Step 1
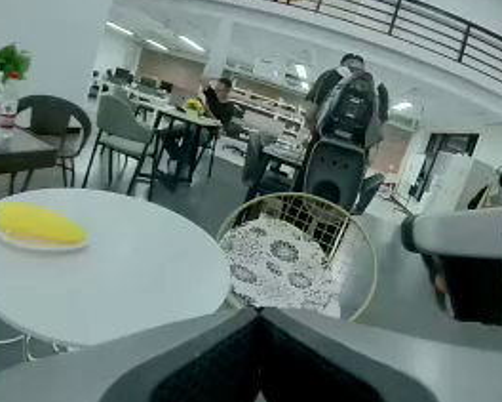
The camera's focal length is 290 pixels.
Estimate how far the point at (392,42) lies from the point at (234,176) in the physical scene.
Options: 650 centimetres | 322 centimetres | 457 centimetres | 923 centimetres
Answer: 322 centimetres
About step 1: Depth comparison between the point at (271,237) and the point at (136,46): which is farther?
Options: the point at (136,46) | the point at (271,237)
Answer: the point at (136,46)
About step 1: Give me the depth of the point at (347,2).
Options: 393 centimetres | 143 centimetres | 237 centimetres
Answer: 393 centimetres
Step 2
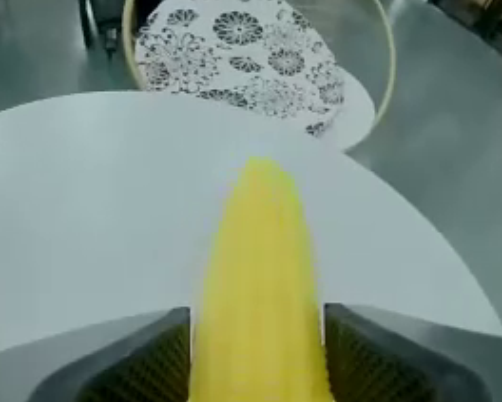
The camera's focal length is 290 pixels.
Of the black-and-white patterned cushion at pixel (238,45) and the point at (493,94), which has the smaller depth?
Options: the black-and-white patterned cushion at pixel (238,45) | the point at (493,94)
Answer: the black-and-white patterned cushion at pixel (238,45)
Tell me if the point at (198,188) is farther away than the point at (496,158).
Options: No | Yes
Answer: No
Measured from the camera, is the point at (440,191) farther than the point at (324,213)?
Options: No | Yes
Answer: Yes
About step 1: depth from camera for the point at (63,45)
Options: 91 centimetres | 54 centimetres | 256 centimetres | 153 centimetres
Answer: 256 centimetres
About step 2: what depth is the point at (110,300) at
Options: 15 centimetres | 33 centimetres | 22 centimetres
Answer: 15 centimetres
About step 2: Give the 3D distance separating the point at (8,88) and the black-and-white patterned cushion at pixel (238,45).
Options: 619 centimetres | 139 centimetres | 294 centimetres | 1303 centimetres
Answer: 139 centimetres
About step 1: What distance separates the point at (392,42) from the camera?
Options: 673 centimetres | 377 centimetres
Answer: 377 centimetres
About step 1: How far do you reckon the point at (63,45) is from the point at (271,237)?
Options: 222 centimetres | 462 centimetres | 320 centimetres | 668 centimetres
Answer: 320 centimetres
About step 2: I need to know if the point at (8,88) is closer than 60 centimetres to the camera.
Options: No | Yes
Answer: No
